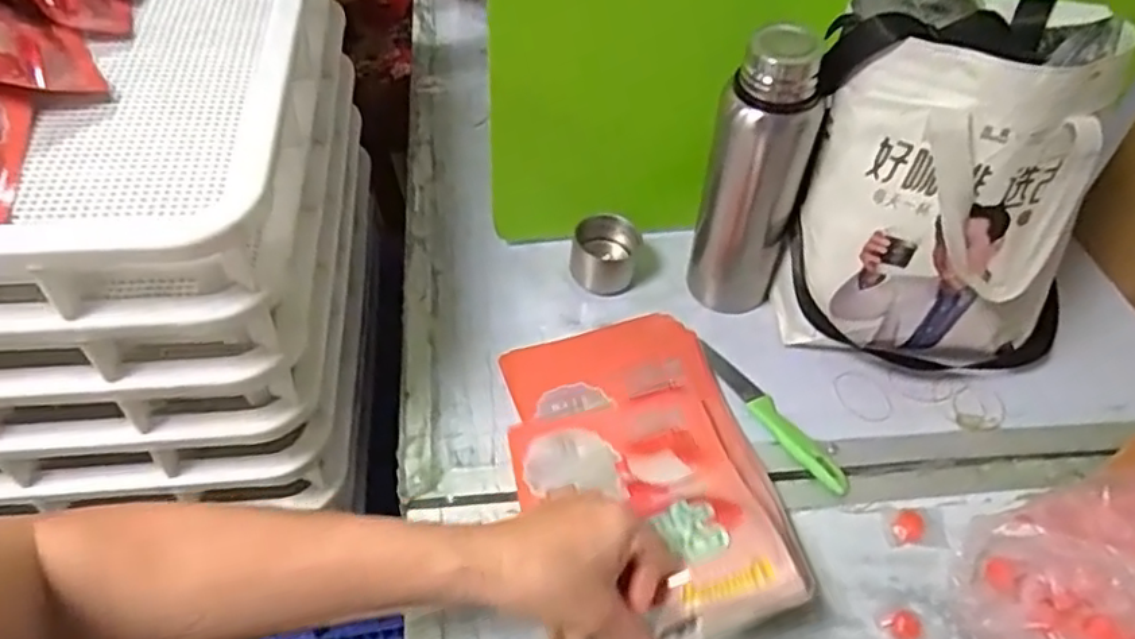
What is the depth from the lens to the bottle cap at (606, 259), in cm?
75.1
